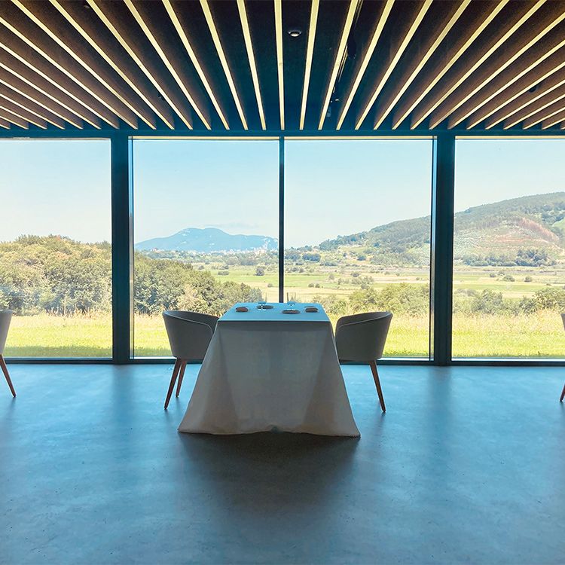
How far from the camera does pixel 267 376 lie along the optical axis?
10.7ft

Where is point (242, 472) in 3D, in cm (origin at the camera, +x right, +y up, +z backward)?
(-24, -113, -273)

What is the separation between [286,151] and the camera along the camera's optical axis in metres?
5.65

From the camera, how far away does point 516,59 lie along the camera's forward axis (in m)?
3.64

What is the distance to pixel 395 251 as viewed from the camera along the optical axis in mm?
5809

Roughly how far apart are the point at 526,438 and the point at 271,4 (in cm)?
354

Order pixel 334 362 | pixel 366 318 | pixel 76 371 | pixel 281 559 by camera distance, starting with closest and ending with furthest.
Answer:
1. pixel 281 559
2. pixel 334 362
3. pixel 366 318
4. pixel 76 371

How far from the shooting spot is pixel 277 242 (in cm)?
571

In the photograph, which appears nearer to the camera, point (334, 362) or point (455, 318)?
point (334, 362)

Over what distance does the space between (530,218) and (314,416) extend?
13.7 feet

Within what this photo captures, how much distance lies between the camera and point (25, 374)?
16.7 ft

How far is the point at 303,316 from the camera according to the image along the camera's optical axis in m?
3.58

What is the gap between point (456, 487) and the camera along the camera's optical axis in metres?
2.57

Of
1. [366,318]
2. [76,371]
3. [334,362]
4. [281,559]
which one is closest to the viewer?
[281,559]

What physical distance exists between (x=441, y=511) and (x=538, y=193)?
4.70m

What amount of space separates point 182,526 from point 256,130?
4444 millimetres

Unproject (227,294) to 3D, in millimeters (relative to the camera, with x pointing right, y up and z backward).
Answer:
(-704, -151, -5914)

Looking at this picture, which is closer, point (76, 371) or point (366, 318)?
point (366, 318)

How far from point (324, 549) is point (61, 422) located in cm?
248

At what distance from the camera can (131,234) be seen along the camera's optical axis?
567 cm

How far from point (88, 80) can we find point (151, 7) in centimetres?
123

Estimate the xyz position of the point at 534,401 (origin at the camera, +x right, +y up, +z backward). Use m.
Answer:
(2.29, -1.08, -4.18)

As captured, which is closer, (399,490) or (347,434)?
(399,490)
